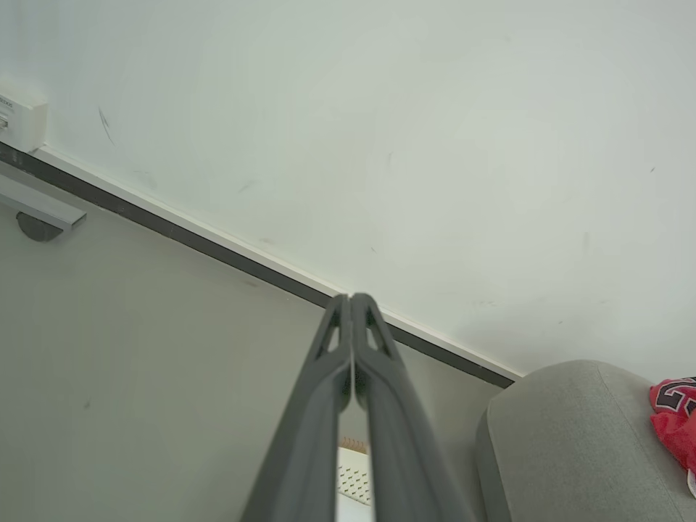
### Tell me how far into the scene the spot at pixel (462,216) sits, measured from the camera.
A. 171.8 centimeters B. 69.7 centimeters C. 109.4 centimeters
B.

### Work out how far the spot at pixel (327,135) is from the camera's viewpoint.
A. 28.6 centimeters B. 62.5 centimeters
B.

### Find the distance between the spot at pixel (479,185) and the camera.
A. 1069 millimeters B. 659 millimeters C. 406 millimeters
B.

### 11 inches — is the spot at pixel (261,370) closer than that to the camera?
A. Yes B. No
B.

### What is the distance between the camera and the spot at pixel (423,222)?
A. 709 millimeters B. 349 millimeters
A.

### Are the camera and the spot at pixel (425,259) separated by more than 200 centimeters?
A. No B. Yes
A.

